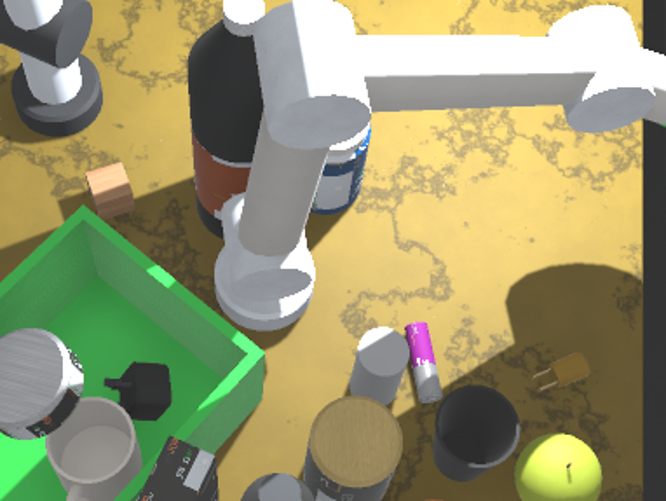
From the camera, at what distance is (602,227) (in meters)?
1.177

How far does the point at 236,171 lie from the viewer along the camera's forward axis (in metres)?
1.016

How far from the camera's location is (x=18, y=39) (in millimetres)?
1051

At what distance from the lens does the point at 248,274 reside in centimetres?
100.3

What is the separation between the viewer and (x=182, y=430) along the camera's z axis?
94.2cm

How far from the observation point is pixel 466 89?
85.5 centimetres

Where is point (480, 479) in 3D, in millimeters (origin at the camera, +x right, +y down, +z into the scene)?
(128, 198, 1065)

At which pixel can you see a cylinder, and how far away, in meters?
(379, 365), 1.009 meters

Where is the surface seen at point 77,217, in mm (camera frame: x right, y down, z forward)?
(-212, -28, 1011)

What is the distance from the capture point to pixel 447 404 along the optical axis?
101.1 centimetres

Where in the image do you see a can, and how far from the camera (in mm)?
[27,384], 959 mm

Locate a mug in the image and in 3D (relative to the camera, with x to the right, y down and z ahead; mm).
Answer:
(93, 456), at (-204, 175, 1043)

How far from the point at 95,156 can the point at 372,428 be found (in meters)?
0.405

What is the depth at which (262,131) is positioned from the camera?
2.832 ft
